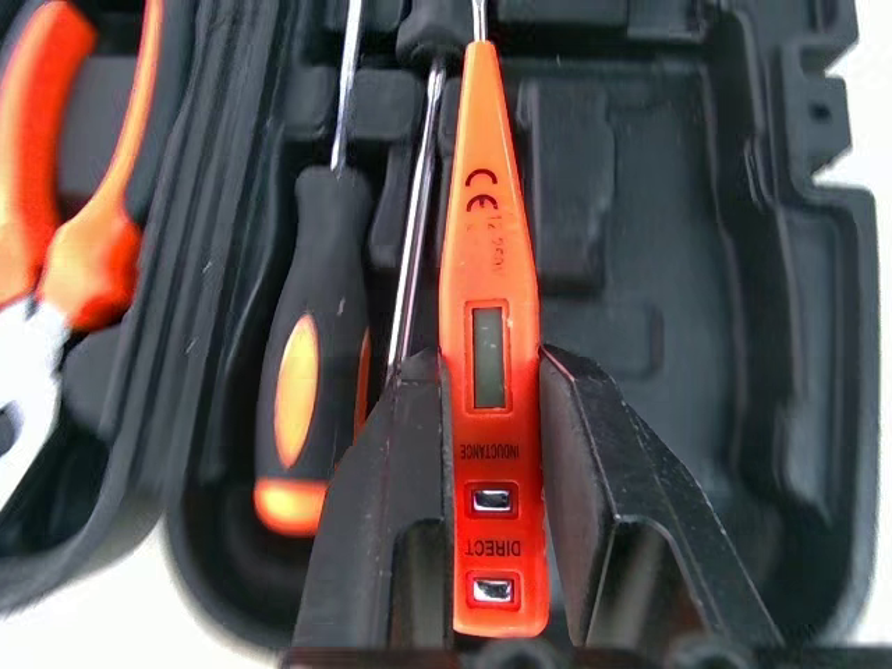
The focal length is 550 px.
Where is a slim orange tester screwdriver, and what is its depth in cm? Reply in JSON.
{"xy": [478, 350], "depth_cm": 9.4}
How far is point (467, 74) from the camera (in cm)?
10.8
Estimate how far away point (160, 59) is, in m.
0.139
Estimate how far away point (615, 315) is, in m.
0.135
